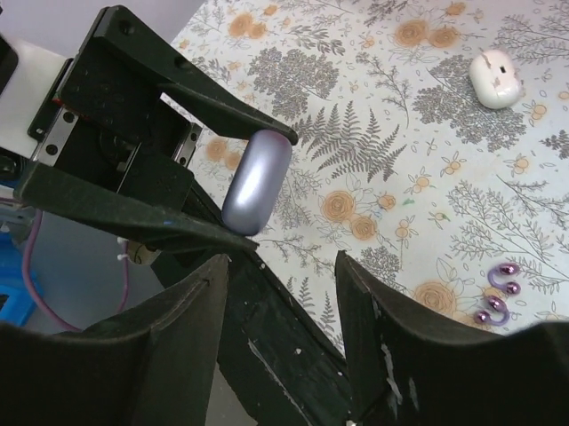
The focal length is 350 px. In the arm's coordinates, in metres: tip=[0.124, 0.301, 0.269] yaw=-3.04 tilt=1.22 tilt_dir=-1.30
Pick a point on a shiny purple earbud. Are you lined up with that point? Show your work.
Shiny purple earbud: pixel (507, 270)
Spot straight below the gripper: (388, 300)
Error right in the picture ≈ 0.112 m
Error up in the picture ≈ 0.023 m
Picture right, in the arm's axes = (cos(yaw), sin(yaw)) = (cos(-3.04), sin(-3.04)) = (-0.995, -0.101)
Picture up, in the arm's axes = (-sin(yaw), cos(yaw)) = (0.101, -0.995)
Move = error right · picture right + error up · picture up = 0.112 · (-0.995, -0.101) + 0.023 · (0.101, -0.995) = (-0.109, -0.034) m
Target = tip + move = (0.124, 0.301) + (-0.109, -0.034) = (0.015, 0.267) m
Distance to move = √((-0.109)² + (-0.034)²) = 0.114 m
Lined up (within 0.02 m)? 0.114 ≥ 0.02, so no
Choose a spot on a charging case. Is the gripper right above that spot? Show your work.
Charging case: pixel (496, 84)
Spot straight below the gripper: (388, 300)
Error right in the picture ≈ 0.132 m
Error up in the picture ≈ 0.209 m
Picture right, in the arm's axes = (cos(yaw), sin(yaw)) = (cos(-3.04), sin(-3.04)) = (-0.995, -0.101)
Picture up, in the arm's axes = (-sin(yaw), cos(yaw)) = (0.101, -0.995)
Move = error right · picture right + error up · picture up = 0.132 · (-0.995, -0.101) + 0.209 · (0.101, -0.995) = (-0.110, -0.221) m
Target = tip + move = (0.124, 0.301) + (-0.110, -0.221) = (0.014, 0.080) m
Distance to move = √((-0.110)² + (-0.221)²) = 0.247 m
Lined up (within 0.02 m)? 0.247 ≥ 0.02, so no
